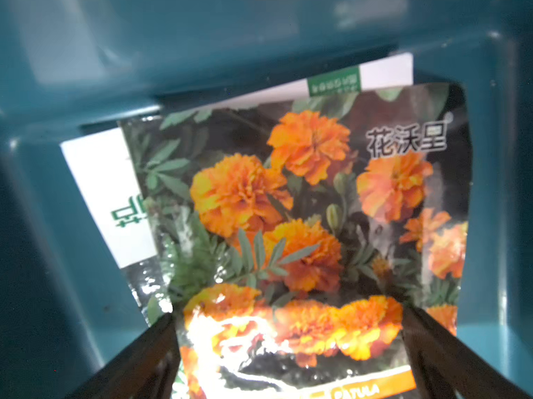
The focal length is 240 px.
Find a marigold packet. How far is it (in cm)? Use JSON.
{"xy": [305, 202], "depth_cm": 8.3}
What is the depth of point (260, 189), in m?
0.081
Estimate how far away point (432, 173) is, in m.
0.084
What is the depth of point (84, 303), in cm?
9.5
